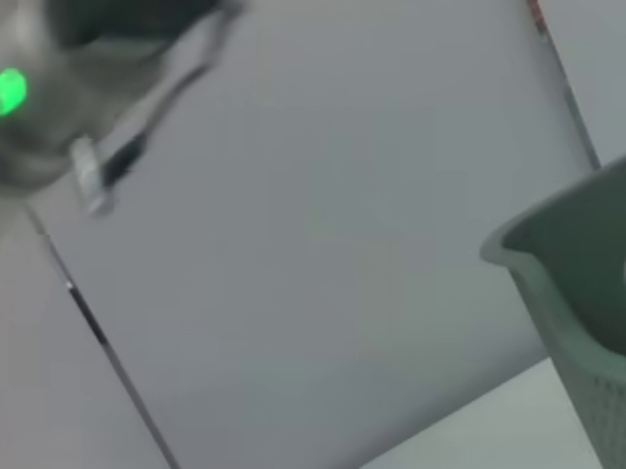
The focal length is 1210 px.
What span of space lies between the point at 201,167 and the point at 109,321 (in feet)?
0.403

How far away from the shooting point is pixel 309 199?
87.7 cm

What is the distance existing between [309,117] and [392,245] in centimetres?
11.0

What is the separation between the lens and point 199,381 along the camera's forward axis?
2.835 ft

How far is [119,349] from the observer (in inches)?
33.46

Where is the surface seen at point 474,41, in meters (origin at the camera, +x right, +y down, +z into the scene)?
(0.119, -0.142, 0.900)

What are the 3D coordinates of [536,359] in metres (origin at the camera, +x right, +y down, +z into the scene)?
(0.173, 0.097, 0.930)

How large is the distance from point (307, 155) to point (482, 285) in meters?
0.166

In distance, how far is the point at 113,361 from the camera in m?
0.849

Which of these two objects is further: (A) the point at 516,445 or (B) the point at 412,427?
(B) the point at 412,427

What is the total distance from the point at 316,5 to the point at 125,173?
176mm

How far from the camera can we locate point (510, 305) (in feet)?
3.024

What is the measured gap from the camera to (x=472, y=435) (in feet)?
2.742

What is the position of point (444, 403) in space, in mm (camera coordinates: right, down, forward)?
(99, 129, 912)

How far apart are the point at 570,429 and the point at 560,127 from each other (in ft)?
0.858

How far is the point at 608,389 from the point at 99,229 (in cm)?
48.8

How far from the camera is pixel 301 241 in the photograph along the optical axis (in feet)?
2.878

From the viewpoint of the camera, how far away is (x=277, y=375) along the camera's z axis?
34.58 inches

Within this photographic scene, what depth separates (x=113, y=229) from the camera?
84.5 cm
